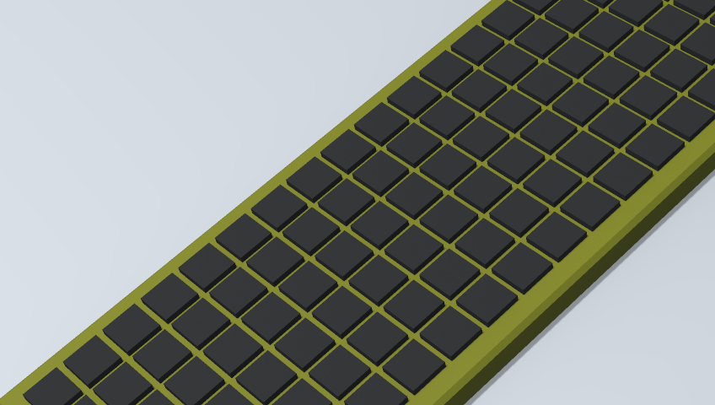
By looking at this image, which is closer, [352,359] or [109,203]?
[352,359]

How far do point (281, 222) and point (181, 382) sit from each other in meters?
0.079

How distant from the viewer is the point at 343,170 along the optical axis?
2.044 feet

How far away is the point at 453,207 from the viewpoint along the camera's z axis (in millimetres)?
598

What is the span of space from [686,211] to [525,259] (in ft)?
0.233

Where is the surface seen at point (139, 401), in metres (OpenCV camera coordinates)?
(-0.079, 0.072, 0.567)

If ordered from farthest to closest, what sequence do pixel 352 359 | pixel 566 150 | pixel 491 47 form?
pixel 491 47, pixel 566 150, pixel 352 359

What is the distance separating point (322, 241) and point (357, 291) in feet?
0.091

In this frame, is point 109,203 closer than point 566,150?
No

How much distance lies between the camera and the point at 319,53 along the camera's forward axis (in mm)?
692

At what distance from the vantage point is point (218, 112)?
0.678 meters

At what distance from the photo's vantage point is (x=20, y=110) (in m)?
0.701

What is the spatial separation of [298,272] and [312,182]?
0.045 metres

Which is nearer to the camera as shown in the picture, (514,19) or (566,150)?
(566,150)

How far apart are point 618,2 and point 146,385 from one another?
256mm

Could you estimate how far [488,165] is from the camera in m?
0.612

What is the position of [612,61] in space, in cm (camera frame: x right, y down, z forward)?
(10.4, -5.8, 63.4)

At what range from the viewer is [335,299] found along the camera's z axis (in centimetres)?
57.8

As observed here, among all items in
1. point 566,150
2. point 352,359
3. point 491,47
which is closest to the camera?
point 352,359

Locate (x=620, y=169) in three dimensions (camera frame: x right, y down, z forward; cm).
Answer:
(10.1, -1.3, 59.6)

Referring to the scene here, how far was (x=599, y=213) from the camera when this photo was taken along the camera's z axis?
583 millimetres

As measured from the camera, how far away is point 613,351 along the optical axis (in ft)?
1.847

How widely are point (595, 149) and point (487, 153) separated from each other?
42 millimetres
